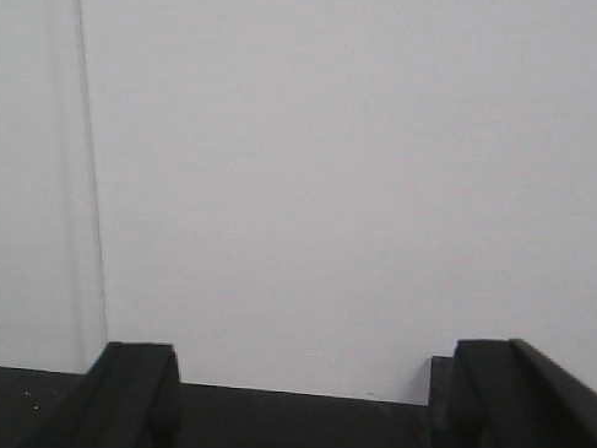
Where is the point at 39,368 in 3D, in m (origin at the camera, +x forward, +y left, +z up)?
(0.844, 0.352, -0.198)

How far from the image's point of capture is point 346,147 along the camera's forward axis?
69.3cm

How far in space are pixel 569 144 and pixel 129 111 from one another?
0.503 m

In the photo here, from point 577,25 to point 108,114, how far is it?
534mm

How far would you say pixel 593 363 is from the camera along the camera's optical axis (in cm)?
69.6

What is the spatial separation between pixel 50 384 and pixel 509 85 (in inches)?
26.53

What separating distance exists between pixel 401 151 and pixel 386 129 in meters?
0.030

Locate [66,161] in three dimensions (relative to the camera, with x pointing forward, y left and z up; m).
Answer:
(0.761, 0.286, 0.078)

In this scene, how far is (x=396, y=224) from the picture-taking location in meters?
0.702

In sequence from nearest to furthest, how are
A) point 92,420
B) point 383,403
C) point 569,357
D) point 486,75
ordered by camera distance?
1. point 92,420
2. point 486,75
3. point 569,357
4. point 383,403

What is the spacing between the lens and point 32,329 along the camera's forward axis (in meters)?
0.831

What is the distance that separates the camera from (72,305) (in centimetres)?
80.9

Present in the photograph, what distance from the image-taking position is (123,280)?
2.585 ft

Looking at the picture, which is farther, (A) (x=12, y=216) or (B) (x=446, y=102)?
(A) (x=12, y=216)

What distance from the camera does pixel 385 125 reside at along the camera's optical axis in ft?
2.227

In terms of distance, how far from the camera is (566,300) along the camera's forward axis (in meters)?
0.684

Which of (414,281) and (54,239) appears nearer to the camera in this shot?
(414,281)

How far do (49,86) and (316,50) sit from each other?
32.8 cm

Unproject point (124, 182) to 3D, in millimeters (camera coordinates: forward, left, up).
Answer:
(755, 214, 52)

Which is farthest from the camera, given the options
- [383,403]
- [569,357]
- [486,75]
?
[383,403]

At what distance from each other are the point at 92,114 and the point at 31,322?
299 millimetres

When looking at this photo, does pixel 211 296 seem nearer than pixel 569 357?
No

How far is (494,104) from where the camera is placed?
652mm
